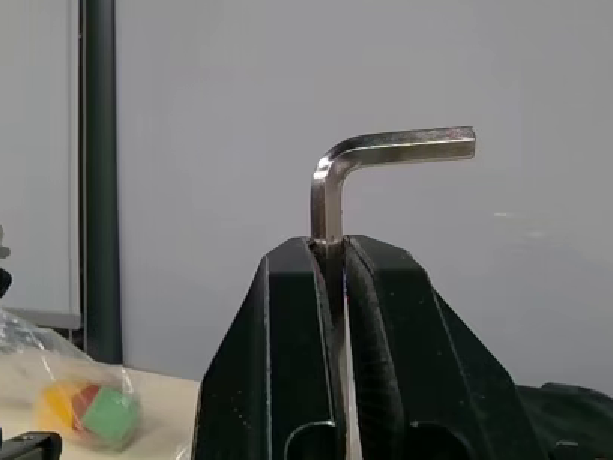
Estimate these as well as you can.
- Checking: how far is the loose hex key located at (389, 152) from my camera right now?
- Roughly 9.8 cm from the viewpoint.
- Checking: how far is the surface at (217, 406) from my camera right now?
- Roughly 6.4 cm from the viewpoint.
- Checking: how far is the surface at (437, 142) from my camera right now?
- Roughly 9.6 cm from the viewpoint.
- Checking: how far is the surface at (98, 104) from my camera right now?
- Roughly 98.1 cm from the viewpoint.
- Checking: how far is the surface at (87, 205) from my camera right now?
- Roughly 99.4 cm from the viewpoint.
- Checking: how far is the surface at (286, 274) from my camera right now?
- Roughly 7.9 cm from the viewpoint.
